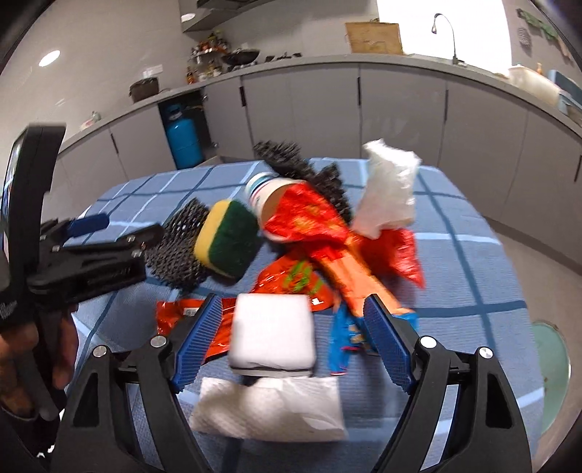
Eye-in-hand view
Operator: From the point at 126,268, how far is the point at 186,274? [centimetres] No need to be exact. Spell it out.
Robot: Ten centimetres
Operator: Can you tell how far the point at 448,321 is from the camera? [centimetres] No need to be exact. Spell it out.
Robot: Sixteen centimetres
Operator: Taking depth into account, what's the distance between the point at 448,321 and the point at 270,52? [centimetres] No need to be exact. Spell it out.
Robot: Two hundred eighteen centimetres
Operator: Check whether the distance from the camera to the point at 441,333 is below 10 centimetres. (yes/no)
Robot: No
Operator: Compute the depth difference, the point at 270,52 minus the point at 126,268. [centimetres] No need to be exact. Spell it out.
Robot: One hundred thirty-five centimetres
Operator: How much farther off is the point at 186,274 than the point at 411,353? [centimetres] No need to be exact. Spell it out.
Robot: Fifteen centimetres
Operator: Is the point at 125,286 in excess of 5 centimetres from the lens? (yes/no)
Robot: Yes
